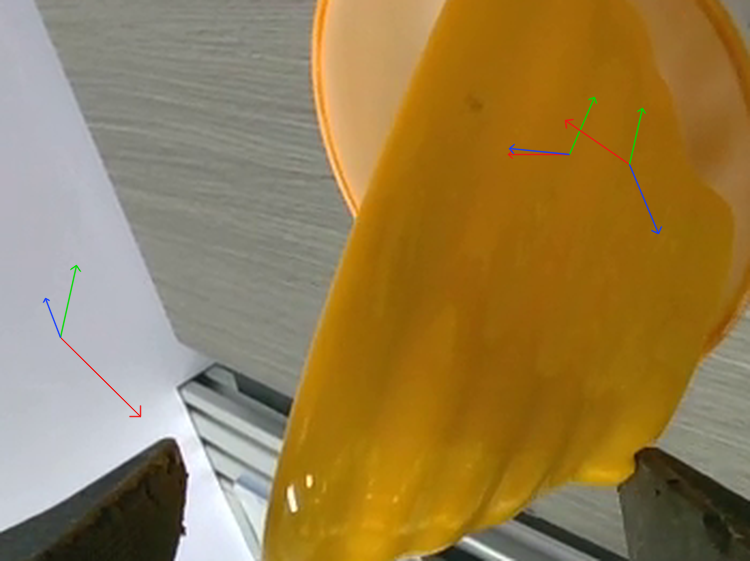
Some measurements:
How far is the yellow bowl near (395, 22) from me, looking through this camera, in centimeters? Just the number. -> 16.3
